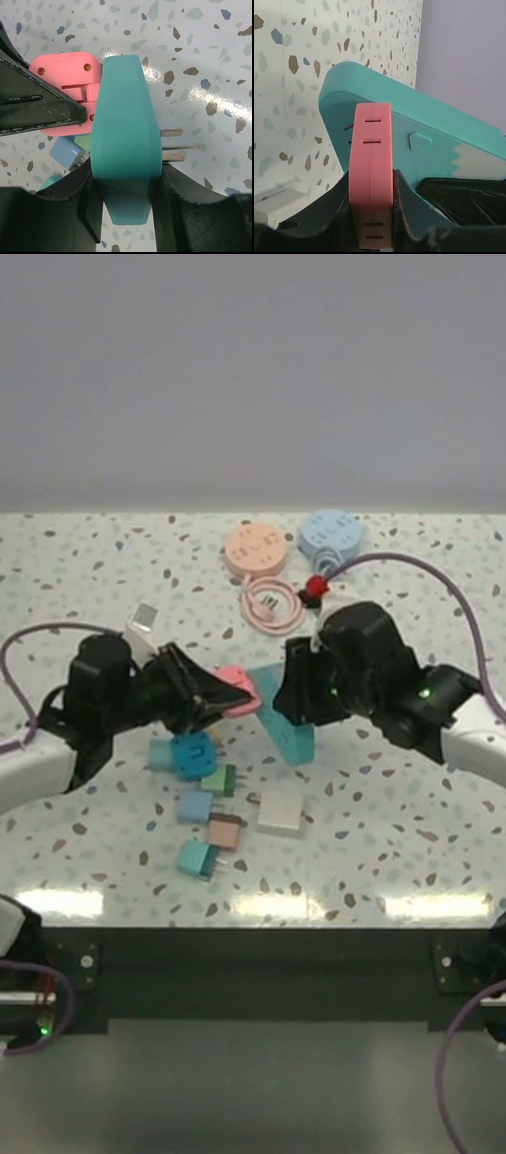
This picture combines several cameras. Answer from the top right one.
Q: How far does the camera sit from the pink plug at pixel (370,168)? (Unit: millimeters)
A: 103mm.
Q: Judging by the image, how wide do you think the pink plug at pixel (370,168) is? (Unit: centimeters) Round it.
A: 2cm.
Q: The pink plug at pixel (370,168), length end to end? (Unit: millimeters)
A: 69mm.
